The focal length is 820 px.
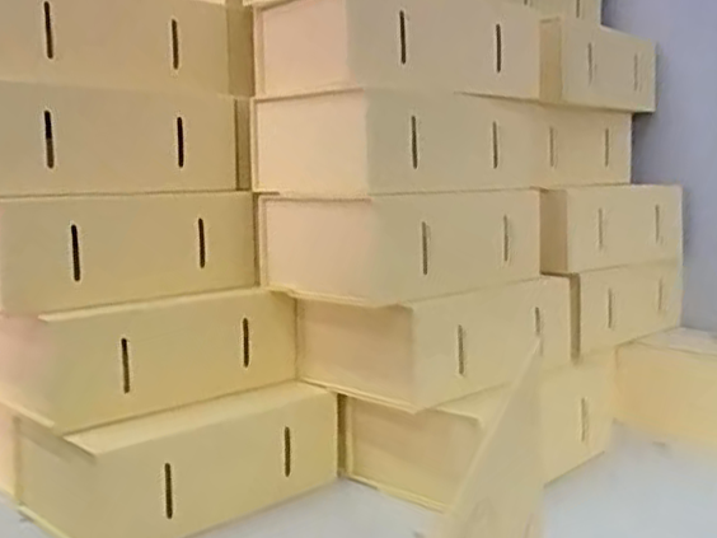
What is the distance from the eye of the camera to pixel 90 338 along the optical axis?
441 millimetres

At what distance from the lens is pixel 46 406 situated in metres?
0.44

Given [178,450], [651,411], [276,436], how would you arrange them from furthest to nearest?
[651,411] → [276,436] → [178,450]

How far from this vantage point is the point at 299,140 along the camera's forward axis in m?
0.49

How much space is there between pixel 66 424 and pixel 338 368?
0.16 metres

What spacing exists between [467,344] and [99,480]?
217 mm

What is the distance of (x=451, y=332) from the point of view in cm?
48.2

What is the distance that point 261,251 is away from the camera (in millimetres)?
528

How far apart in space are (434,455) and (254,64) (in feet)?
0.89

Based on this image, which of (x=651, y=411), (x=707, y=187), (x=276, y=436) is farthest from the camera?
(x=707, y=187)

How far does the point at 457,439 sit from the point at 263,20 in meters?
0.29

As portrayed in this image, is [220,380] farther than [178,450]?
Yes

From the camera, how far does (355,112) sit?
0.46 metres

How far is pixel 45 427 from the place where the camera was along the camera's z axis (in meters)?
0.45

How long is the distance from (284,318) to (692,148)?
59.3 cm

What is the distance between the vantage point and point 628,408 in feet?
2.16

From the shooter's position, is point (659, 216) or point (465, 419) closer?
point (465, 419)

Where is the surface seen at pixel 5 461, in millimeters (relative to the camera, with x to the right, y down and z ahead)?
(-208, 113, 493)

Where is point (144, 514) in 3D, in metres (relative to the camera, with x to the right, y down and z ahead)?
(-0.114, 0.130, 0.442)

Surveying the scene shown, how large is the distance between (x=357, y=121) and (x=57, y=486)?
0.26 metres

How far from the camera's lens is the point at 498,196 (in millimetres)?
532

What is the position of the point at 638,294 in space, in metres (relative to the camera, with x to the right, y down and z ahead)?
(0.236, 0.021, 0.684)

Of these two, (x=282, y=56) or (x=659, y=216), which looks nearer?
(x=282, y=56)
